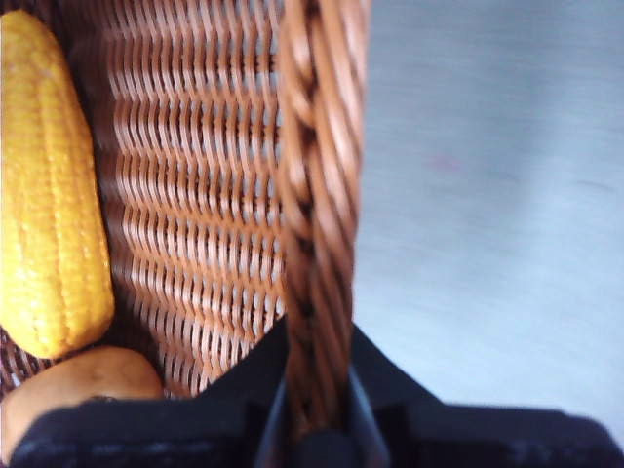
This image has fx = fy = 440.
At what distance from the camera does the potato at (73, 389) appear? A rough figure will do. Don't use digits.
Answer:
seventeen centimetres
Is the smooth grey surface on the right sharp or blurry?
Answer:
Somewhat blurry.
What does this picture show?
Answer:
A close view of a brown woven basket holding an ear of yellow corn and a rounded tan item, with dark gripper fingers at the basket's rim and a plain grey surface beside it.
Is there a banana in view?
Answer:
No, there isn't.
